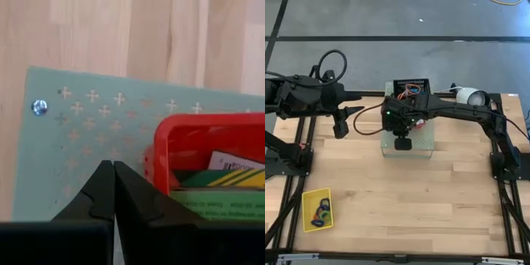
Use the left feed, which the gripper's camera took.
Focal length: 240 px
estimated depth of the pale green perforated box at column 78, row 140 (cm)	13.4
Euclidean distance the pale green perforated box at column 78, row 140 to the surface at column 47, row 153 (cm)	1.9
range delta the surface at column 248, row 125 minus the surface at column 160, row 209 (cm)	5.2
distance from camera to the surface at column 114, row 43 (cm)	27.6
the surface at column 136, row 27 depth (from camera) (cm)	28.2
the surface at column 47, row 153 observed depth (cm)	13.0
closest to lens, the surface at column 119, row 155 or the surface at column 262, row 91	surface at column 119, row 155
